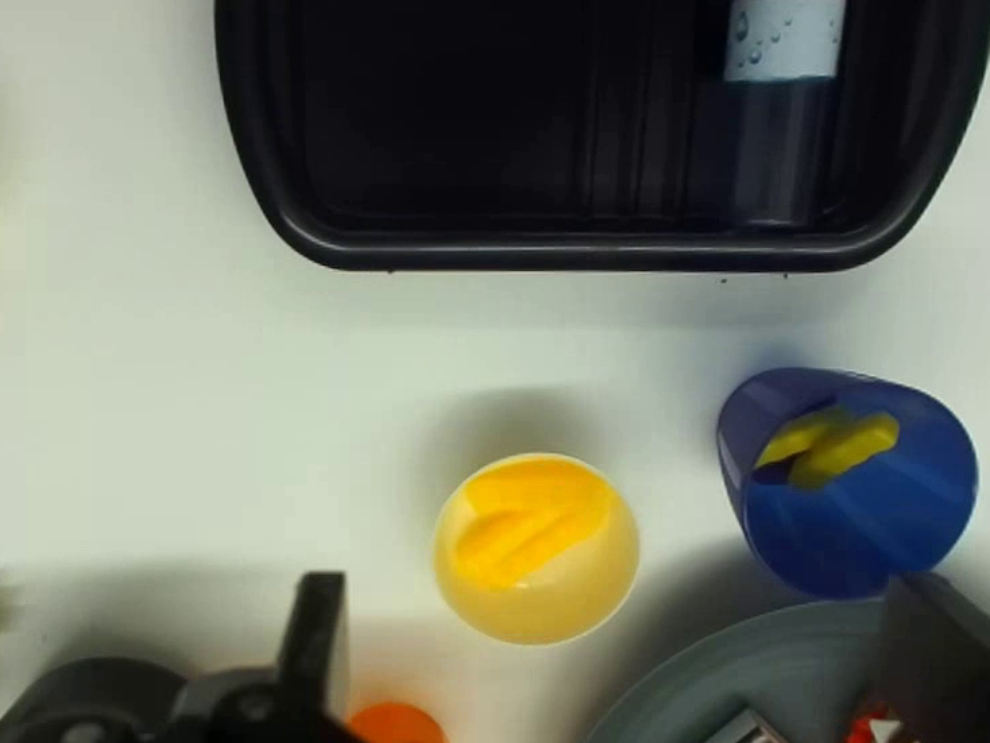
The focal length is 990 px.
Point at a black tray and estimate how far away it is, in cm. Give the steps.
Pixel: (468, 246)
Edge pixels: (229, 131), (966, 131)
Size in pixels = 966 − 229 = 737 px
Real size ≈ 25.1 cm
Distance = focal length × real size ÷ size in pixels = 990 × 25.1 ÷ 737 = 33.7 cm
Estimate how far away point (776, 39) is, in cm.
32.0
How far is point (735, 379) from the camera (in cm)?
39.7
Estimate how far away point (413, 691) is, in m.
0.449
